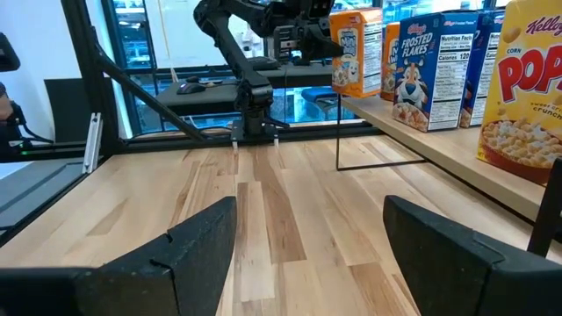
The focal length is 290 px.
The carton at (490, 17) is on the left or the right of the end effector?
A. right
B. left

A.

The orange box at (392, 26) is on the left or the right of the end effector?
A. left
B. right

B.

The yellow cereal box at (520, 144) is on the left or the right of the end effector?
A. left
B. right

B.

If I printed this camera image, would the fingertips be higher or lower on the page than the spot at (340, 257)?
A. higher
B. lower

A.

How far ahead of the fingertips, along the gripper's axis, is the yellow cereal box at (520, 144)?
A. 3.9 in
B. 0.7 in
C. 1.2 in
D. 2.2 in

A.

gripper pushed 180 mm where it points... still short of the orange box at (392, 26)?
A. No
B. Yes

B.

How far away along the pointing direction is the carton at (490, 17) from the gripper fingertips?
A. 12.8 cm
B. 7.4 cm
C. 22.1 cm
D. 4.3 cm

C.

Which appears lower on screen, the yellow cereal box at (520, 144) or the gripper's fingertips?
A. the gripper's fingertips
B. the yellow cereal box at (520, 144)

A.

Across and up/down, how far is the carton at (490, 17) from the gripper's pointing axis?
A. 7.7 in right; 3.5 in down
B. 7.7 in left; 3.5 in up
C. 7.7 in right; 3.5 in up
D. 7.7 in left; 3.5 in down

C.

